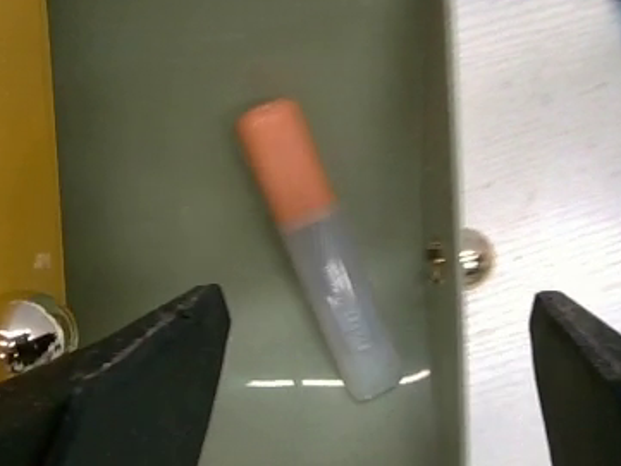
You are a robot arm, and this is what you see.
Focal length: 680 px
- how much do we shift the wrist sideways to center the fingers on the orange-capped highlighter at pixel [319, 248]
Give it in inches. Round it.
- Left by 1 inch
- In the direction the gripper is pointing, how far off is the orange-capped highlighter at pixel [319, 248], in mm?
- 80 millimetres
